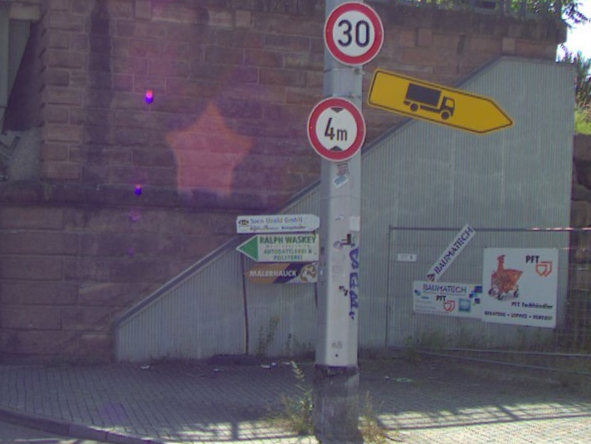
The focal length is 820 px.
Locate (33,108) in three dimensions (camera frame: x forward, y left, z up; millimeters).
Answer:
(12672, 4113, 1753)

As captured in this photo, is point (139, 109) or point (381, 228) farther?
point (381, 228)

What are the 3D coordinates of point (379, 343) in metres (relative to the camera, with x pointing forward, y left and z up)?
(13.74, -1.31, -1.89)

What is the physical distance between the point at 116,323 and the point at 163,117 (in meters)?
3.10

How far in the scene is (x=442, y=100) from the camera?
8488 mm

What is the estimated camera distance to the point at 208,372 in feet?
36.9

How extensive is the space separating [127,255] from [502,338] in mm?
6566

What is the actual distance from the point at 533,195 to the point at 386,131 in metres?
2.82

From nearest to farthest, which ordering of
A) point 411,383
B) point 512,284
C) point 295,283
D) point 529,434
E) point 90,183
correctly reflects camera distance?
point 529,434, point 411,383, point 90,183, point 295,283, point 512,284

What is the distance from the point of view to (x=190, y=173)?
501 inches

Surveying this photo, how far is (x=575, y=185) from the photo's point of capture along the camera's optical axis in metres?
15.4

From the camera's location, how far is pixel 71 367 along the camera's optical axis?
11.2 m

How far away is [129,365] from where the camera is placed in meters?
11.6

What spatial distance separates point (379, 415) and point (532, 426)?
1466mm

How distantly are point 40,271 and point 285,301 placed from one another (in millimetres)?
3857

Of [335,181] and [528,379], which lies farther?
[335,181]

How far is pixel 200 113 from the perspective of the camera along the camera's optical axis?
505 inches

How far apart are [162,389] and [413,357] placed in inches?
178

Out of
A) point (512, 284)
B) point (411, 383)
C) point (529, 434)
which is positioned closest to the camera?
point (529, 434)

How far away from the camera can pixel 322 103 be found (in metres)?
8.21

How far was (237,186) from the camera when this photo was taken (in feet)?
42.8

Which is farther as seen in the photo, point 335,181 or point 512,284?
point 512,284

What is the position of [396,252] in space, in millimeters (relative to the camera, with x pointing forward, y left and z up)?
(13927, -1567, -482)
